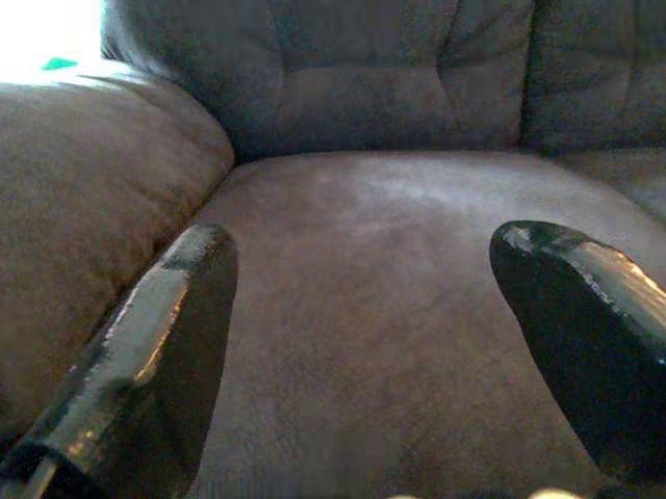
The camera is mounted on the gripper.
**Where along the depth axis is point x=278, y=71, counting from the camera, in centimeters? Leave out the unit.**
58.8

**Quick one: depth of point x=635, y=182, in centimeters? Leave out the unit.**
48.4

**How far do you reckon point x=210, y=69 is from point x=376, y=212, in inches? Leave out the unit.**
14.1

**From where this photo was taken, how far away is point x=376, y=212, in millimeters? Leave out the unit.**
382

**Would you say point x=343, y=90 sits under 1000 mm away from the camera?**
yes

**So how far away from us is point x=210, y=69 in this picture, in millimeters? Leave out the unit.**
582

